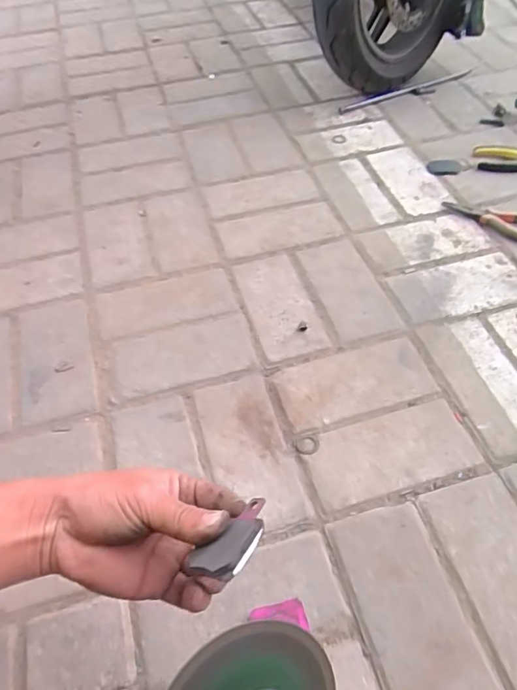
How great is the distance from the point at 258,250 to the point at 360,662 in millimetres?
534

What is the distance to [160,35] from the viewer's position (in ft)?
4.188

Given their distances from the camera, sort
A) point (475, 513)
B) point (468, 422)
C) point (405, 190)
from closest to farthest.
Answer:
1. point (475, 513)
2. point (468, 422)
3. point (405, 190)

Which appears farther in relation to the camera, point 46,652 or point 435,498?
point 435,498

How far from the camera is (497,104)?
0.983m

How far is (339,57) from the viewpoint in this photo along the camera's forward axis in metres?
0.909

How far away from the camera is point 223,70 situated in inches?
43.76

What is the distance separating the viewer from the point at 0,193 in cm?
87.8

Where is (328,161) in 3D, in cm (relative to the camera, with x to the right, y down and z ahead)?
(12.4, -32.4, 89.5)

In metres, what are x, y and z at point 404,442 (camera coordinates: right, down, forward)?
(0.162, 0.107, 0.560)

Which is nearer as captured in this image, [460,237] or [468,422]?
[468,422]

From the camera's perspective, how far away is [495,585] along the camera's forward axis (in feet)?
1.531

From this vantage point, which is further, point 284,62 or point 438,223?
point 284,62

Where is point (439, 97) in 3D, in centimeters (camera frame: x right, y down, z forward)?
(36.6, -49.9, 102.1)

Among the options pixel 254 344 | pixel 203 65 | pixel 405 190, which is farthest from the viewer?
pixel 203 65

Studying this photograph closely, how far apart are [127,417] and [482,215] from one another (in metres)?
0.601

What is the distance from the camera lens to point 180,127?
3.238 ft

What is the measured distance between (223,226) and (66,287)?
0.830 ft

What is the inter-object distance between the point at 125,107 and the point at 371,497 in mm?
905

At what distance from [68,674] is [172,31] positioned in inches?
54.57

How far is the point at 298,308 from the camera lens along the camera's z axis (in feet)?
2.252

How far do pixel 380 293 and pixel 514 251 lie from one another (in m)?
0.218

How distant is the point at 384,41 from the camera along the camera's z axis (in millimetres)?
1020
